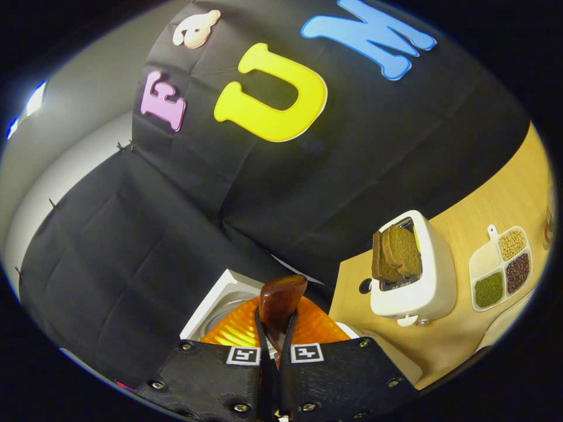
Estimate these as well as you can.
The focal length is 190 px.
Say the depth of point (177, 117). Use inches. The estimated depth of point (177, 117) from the camera is 22.8 in.
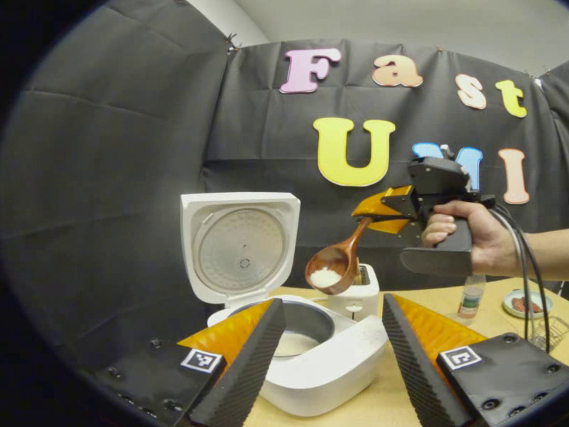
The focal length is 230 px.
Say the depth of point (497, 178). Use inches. The estimated depth of point (497, 178) from the camera is 27.2 in.
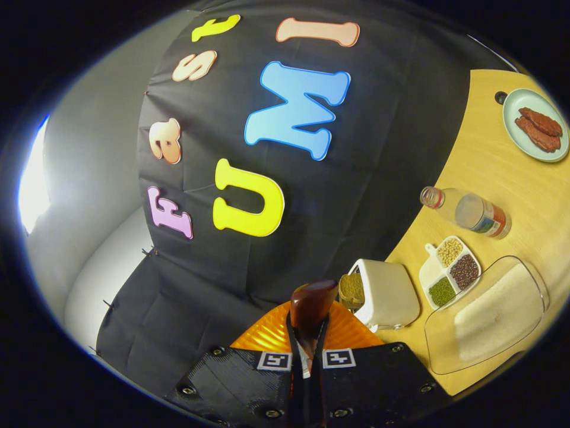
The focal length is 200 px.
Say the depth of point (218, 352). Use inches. The estimated depth of point (218, 352) from the camera is 2.4 in.
